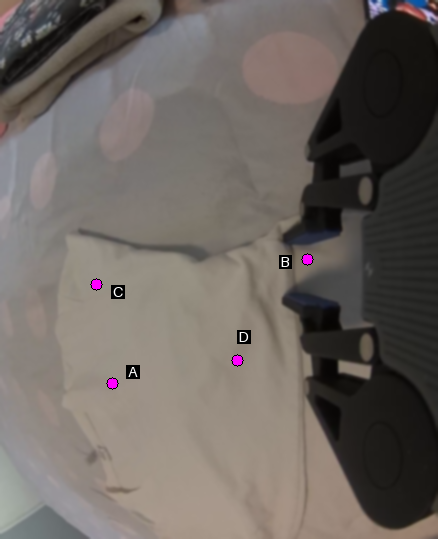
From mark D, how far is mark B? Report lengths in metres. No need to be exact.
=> about 0.08 m
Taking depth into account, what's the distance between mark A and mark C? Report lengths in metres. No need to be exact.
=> about 0.10 m
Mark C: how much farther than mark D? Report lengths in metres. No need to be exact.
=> about 0.06 m
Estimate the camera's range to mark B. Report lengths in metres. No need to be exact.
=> about 0.16 m
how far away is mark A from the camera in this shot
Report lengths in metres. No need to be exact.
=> about 0.24 m
